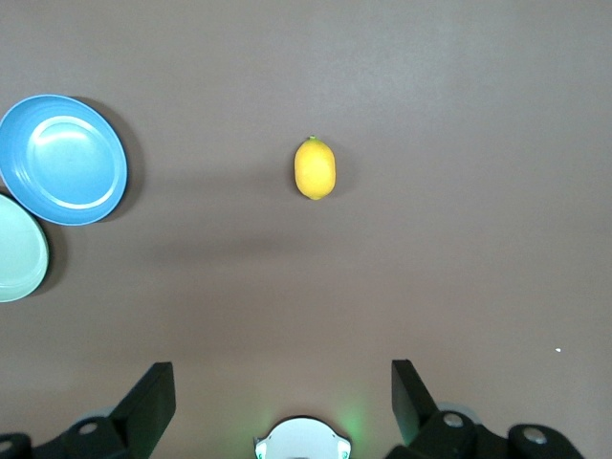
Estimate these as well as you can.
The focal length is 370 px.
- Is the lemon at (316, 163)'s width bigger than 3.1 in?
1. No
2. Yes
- 1.
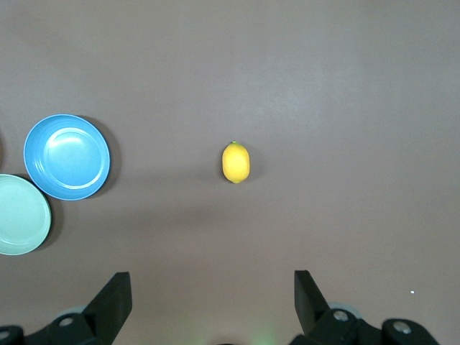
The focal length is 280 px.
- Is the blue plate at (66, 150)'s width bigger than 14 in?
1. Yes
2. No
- 2.
